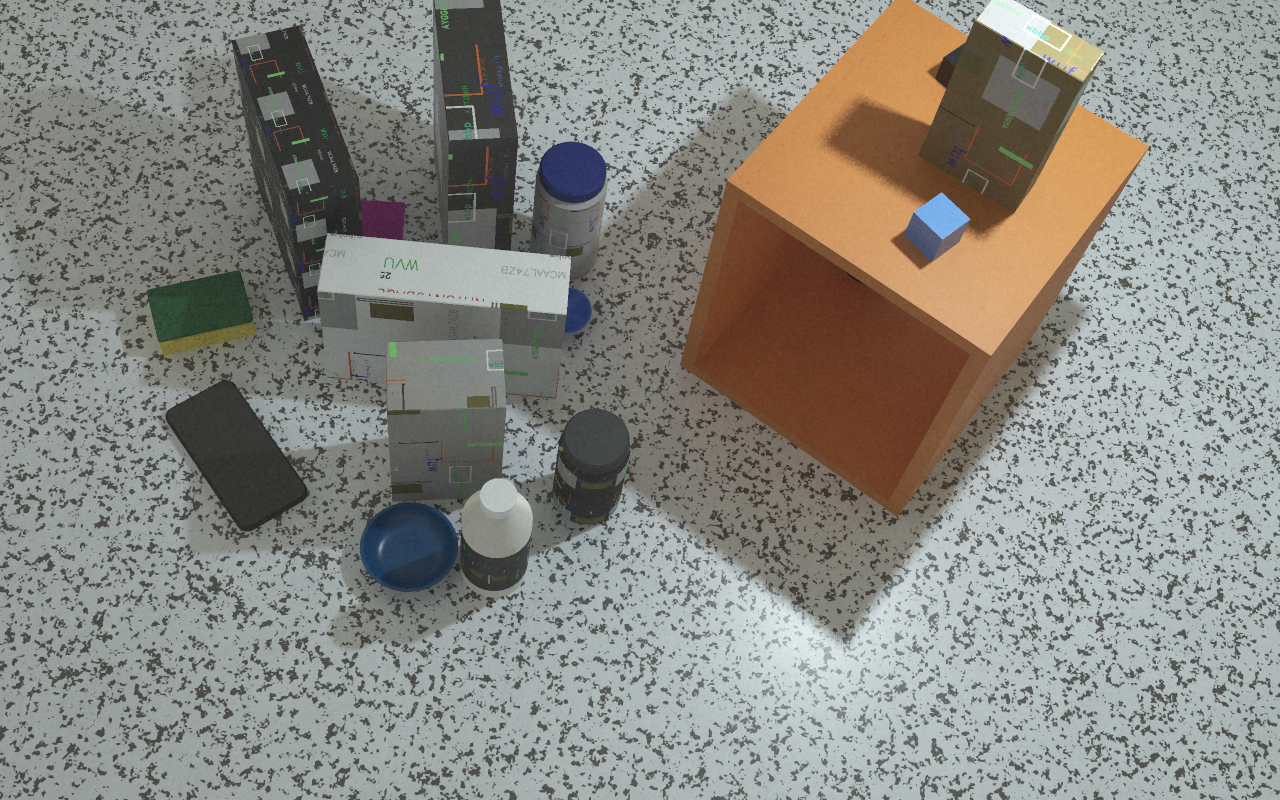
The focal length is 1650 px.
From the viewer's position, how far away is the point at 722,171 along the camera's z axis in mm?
1683

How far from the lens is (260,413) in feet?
4.913

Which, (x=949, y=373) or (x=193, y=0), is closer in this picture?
(x=949, y=373)

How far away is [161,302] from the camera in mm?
1506

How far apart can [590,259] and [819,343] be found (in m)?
0.233

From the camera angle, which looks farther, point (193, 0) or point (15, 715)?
point (193, 0)

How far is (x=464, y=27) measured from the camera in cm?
143.9

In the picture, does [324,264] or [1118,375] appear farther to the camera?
[1118,375]

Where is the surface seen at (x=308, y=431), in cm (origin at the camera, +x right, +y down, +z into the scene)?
(-30.0, 2.8, 149.4)

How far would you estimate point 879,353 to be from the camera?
5.188 feet

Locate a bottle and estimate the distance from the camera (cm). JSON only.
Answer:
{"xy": [495, 539], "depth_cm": 134.1}

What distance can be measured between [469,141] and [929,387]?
50.1 cm

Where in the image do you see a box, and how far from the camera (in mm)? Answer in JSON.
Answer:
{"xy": [1008, 101], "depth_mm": 1239}

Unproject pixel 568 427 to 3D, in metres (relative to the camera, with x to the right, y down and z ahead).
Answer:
(-0.060, 0.023, 1.392)

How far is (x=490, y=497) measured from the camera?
4.334ft

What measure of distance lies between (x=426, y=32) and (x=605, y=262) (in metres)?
0.334

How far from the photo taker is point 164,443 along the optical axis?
147.3 centimetres

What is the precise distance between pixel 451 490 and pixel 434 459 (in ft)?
0.212

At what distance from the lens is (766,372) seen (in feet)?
5.112
